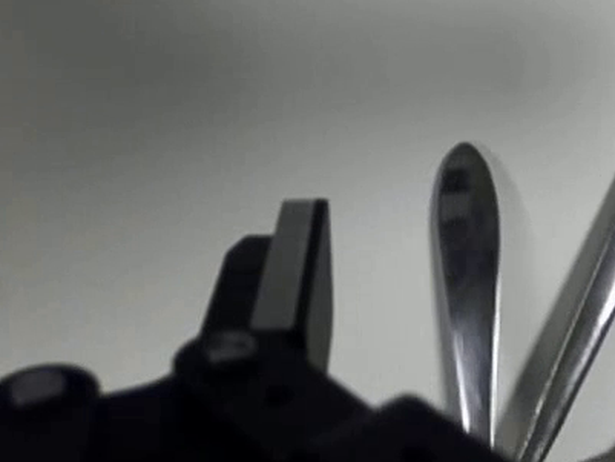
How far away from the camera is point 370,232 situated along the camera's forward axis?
0.898 ft

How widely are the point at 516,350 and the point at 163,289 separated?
0.310 ft

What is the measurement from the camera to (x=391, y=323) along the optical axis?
0.279 meters

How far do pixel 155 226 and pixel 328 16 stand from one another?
73mm

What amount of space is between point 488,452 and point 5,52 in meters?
0.220

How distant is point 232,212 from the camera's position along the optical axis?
279 millimetres

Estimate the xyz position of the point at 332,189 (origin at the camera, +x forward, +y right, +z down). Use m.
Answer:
(0.273, 0.007, -0.011)

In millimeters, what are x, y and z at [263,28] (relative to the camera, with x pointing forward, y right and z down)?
(266, -11, -52)

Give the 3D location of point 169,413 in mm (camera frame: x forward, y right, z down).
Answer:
(119, -15, 20)

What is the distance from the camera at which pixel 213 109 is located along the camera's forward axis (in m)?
0.273

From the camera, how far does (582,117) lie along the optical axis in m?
0.256

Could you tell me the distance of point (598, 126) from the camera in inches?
10.07

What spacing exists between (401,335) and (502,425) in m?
0.036

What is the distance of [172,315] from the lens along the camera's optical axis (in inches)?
11.39

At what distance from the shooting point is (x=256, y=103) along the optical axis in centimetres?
27.1

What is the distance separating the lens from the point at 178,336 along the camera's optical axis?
290 millimetres

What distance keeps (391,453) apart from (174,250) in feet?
0.641

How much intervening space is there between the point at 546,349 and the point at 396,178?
0.059 meters
